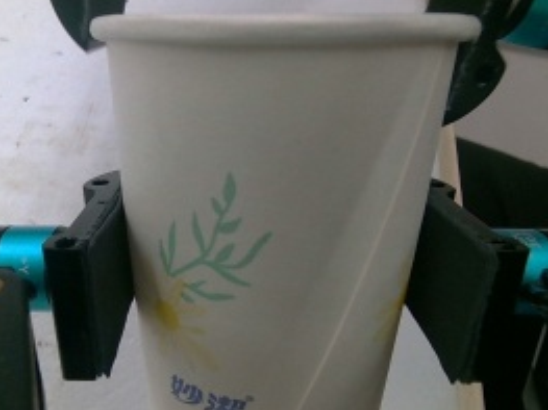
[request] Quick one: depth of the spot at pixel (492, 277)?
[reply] 8 centimetres
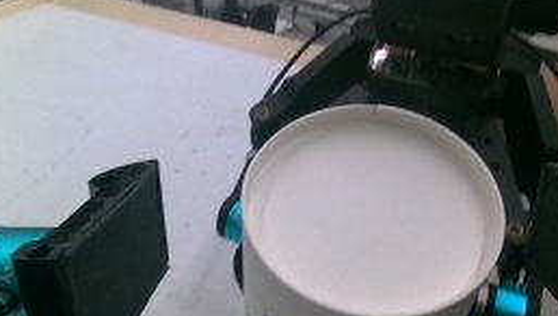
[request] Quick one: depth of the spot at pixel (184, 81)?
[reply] 46 centimetres
